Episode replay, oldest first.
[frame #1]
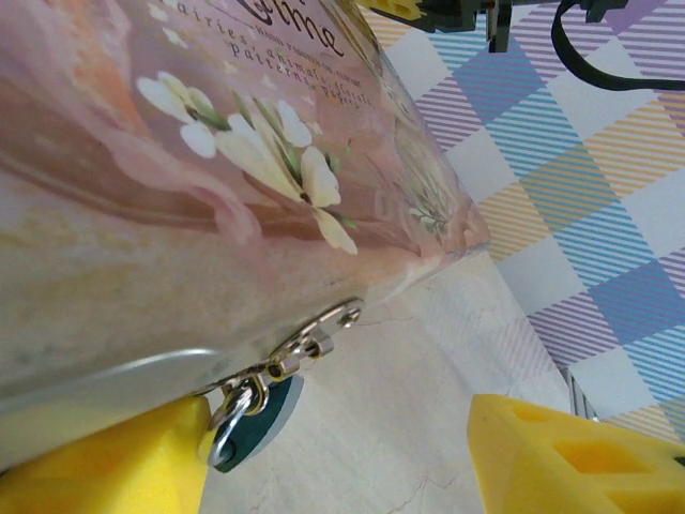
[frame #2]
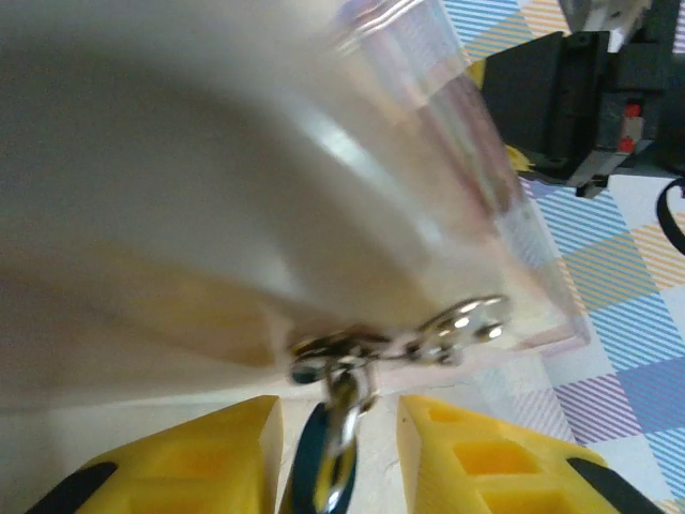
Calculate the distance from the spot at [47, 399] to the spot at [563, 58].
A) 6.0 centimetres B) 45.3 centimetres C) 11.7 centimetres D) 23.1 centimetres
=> D
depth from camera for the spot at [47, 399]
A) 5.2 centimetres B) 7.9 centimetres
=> B
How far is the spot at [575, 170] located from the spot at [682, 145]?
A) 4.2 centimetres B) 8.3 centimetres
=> A
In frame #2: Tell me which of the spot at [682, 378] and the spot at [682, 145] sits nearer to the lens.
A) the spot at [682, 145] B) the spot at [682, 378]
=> A
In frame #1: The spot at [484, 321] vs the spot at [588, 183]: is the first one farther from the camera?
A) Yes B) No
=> B
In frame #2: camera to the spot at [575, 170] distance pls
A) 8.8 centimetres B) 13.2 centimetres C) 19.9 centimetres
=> C
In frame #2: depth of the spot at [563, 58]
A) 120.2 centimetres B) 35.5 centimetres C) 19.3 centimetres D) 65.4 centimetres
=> C
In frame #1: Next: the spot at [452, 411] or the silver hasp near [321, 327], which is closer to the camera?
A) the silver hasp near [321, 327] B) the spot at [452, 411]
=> A
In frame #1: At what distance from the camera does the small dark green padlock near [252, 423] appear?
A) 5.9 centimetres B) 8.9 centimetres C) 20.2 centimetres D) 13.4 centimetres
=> B
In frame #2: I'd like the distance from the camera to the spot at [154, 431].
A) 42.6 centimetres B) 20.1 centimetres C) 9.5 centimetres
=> C
